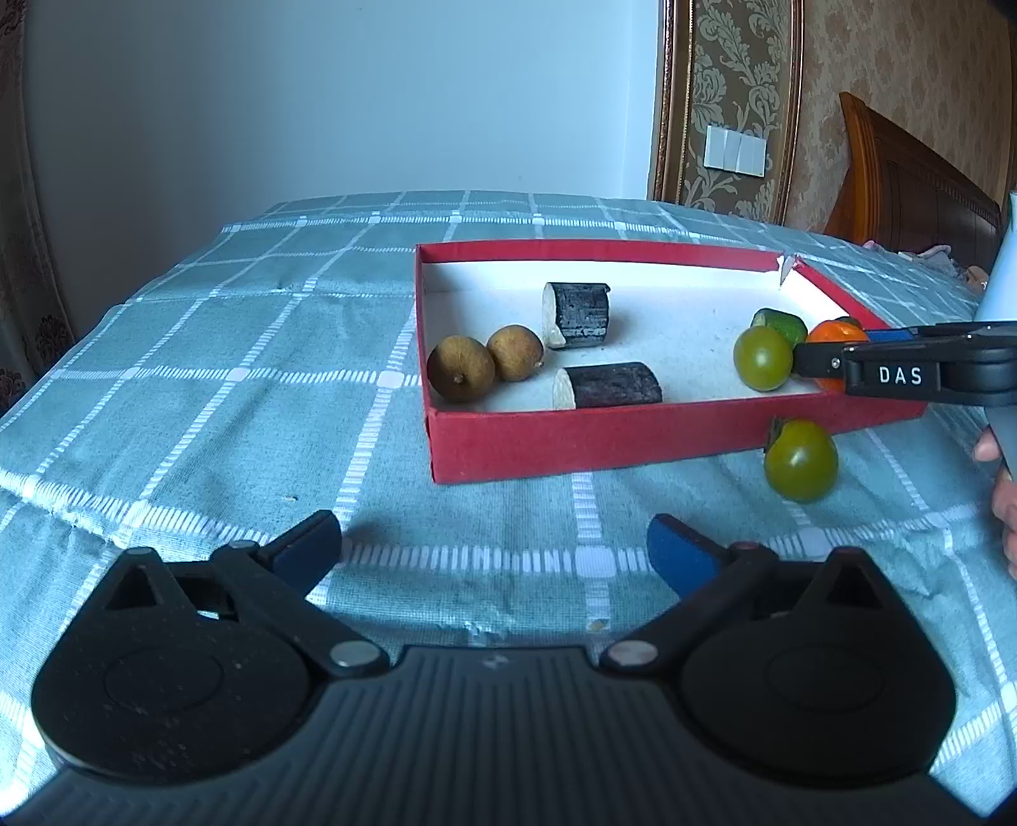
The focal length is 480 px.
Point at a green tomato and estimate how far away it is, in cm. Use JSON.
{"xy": [764, 356], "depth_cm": 20.9}
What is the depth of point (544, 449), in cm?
16.3
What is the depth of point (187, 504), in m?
0.153
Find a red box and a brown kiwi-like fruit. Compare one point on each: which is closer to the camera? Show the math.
Red box: pixel (686, 297), depth ≈ 31.4 cm
Brown kiwi-like fruit: pixel (461, 365), depth ≈ 19.4 cm
Compare the depths: 19.4 < 31.4
Closer: brown kiwi-like fruit
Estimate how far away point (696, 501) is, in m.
0.166
